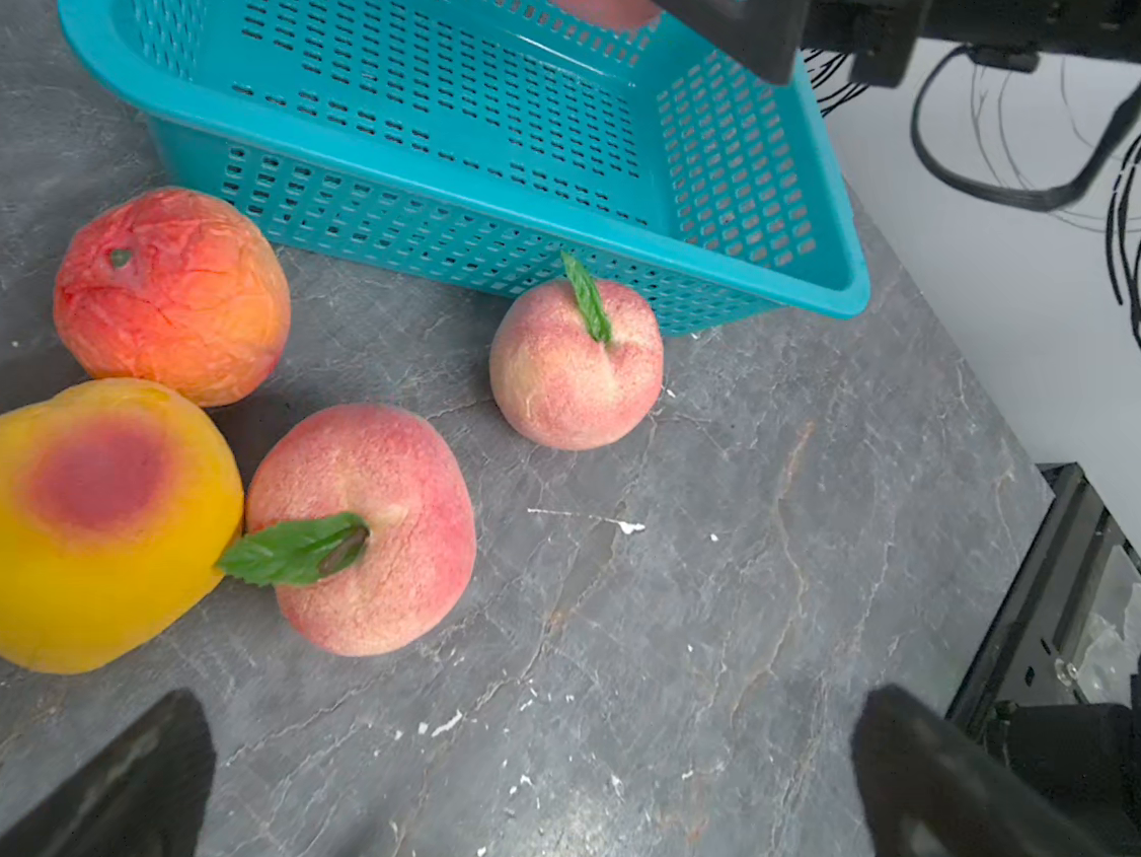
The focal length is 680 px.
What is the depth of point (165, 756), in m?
0.084
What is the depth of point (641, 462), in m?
0.363
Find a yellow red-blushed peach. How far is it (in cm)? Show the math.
Pixel: (77, 529)
Edge pixels: (40, 403), (133, 648)
Size in the image = √((133 - 40)² + (648 - 403)²) = 262 px
Actual size ≈ 6.8 cm
Depth = focal length · actual size / size in the image = 680 · 6.8 / 262 = 17.6 cm
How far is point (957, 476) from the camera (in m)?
0.506
